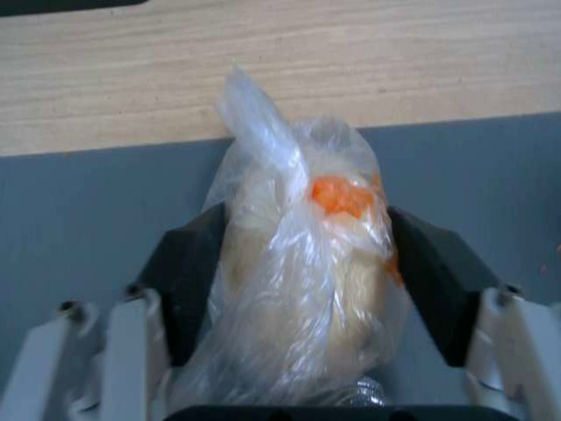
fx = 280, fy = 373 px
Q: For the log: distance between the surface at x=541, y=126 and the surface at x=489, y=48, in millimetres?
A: The Euclidean distance from the surface at x=541, y=126 to the surface at x=489, y=48 measures 73 mm.
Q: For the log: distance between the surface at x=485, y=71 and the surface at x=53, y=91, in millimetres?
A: The Euclidean distance from the surface at x=485, y=71 to the surface at x=53, y=91 measures 335 mm.
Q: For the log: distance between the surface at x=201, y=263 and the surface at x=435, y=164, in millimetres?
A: The Euclidean distance from the surface at x=201, y=263 to the surface at x=435, y=164 measures 152 mm.
